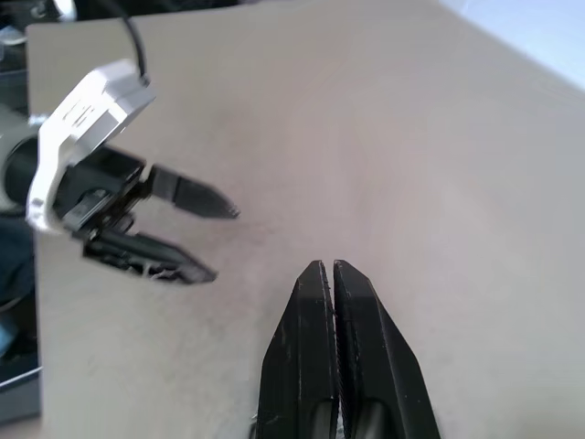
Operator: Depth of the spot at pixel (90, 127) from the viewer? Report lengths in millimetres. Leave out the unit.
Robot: 184
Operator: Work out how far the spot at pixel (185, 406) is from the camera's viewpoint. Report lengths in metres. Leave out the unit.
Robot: 0.239
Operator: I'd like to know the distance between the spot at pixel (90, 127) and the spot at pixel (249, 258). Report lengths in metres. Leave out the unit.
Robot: 0.160
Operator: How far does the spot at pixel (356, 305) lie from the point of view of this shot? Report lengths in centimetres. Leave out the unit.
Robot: 7.7
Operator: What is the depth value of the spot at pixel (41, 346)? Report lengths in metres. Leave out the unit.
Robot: 0.256
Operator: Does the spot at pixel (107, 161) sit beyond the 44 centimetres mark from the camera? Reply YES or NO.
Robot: NO.
